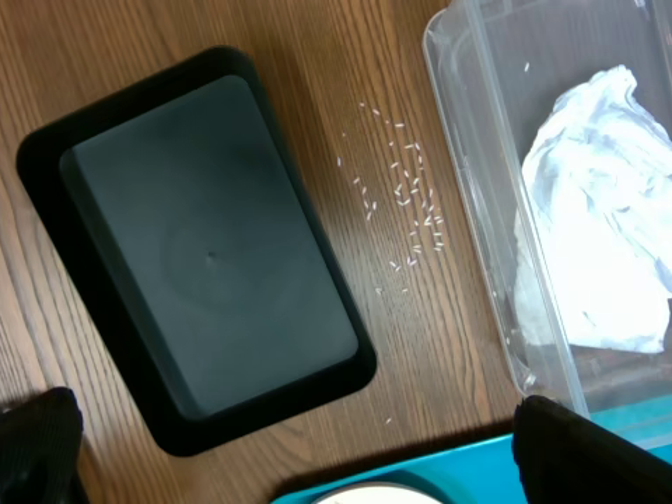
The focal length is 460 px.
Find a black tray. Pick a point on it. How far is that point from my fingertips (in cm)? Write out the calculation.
Where the fingertips would meet: pixel (295, 414), depth ≈ 9.5 cm
Black tray: pixel (160, 175), depth ≈ 36.4 cm
Ahead = object depth − fingertip depth = 36.4 − 9.5 = 26.9 cm
Right of the fingertips ≈ -11.1 cm
Down from the fingertips ≈ -9.6 cm
Distance = √(ahead² + right² + down²) = √(26.9² + (-11.1)² + (-9.6)²) = 30.6 cm
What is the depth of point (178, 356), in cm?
38.8
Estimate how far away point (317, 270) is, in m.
0.37
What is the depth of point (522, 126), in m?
0.35
